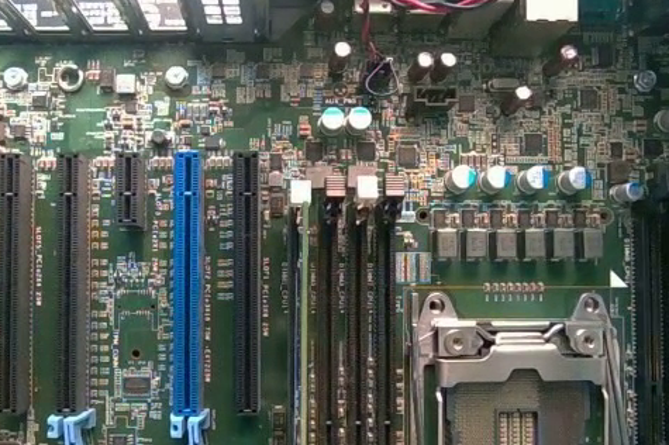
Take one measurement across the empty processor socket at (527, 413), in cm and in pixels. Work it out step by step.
Physical size ≈ 6.3 cm
Edges: (435, 422), (609, 407)
Size in the image = sqrt((609 - 435)^2 + (422 - 407)^2) = 175 px
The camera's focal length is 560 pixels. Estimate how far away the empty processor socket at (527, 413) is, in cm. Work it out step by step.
Depth = focal length * physical size / size in the image = 560 * 6.3 / 175 = 20.2 cm
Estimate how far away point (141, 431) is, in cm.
19.6
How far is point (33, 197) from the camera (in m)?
0.198
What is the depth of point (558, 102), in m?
0.202
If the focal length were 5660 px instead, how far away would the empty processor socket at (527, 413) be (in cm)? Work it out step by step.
Depth = focal length * physical size / size in the image = 5660 * 6.3 / 175 = 203.8 cm
